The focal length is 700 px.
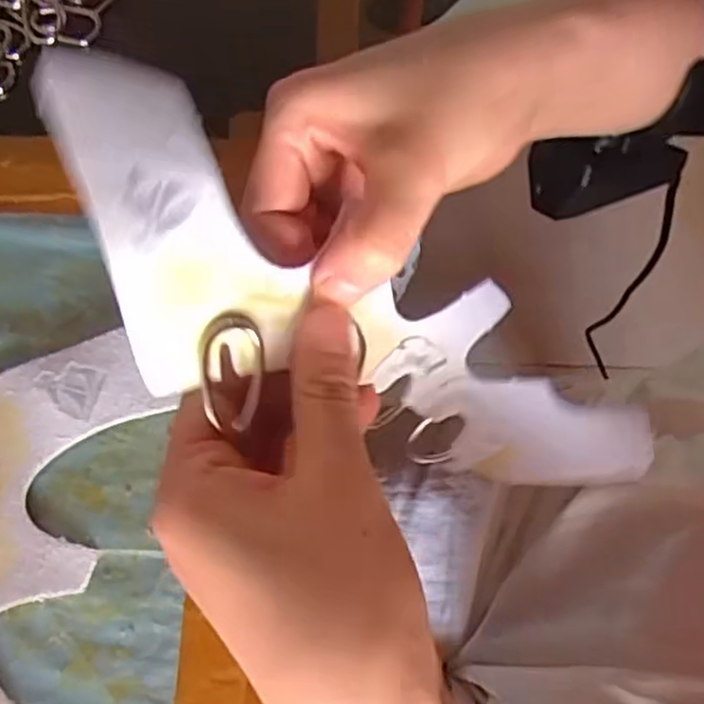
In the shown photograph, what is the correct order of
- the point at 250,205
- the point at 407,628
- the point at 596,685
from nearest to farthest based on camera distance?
1. the point at 407,628
2. the point at 250,205
3. the point at 596,685

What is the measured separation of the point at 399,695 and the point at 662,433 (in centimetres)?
28.2

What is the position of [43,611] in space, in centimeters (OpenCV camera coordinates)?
(-10.8, 9.1, 24.3)

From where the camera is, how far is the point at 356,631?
16.7 centimetres

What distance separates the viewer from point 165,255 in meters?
0.19

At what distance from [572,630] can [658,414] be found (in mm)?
126

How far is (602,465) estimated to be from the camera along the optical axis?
24.7 cm

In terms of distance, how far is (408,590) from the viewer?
0.18 m

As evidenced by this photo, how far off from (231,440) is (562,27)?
16.2cm

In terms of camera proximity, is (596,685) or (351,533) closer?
(351,533)

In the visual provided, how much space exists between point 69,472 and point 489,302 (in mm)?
167

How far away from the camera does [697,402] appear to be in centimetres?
39.7

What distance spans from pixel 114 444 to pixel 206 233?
11.0 cm

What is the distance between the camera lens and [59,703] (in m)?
0.23

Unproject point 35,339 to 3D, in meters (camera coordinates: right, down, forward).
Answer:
(-0.127, -0.005, 0.277)

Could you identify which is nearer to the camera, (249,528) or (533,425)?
(249,528)

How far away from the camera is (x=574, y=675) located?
353 millimetres

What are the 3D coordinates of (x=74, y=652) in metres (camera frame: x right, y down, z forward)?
(-0.095, 0.103, 0.239)

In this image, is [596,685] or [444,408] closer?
[444,408]

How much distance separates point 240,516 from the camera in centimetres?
18.2

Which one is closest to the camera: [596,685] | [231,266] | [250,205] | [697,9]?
[231,266]

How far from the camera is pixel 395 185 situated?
20.5cm

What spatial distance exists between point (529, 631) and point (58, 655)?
0.828 feet
